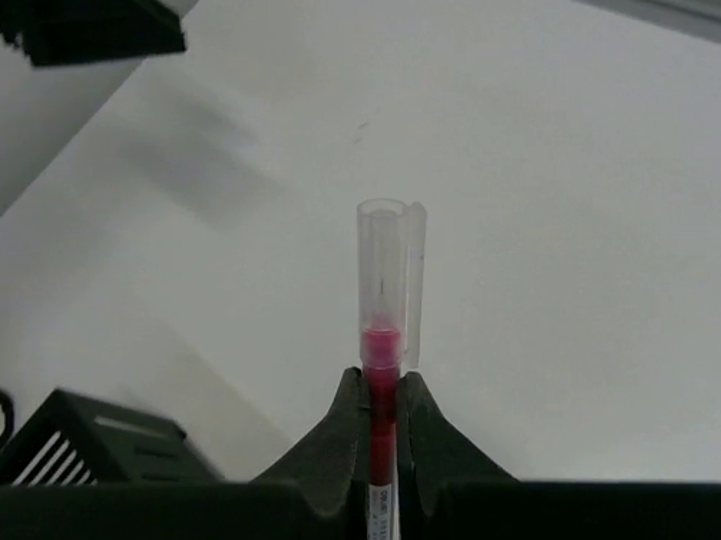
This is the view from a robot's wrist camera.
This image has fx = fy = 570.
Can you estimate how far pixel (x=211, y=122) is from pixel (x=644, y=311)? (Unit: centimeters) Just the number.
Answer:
49.3
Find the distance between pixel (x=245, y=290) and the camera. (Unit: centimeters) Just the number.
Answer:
53.7
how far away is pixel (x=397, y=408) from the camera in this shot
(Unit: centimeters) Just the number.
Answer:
11.5
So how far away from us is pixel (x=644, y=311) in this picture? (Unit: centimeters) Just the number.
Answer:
40.0
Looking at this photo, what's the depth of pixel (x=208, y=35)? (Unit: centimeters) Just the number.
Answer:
72.5
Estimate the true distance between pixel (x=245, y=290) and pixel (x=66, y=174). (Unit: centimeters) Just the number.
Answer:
32.7
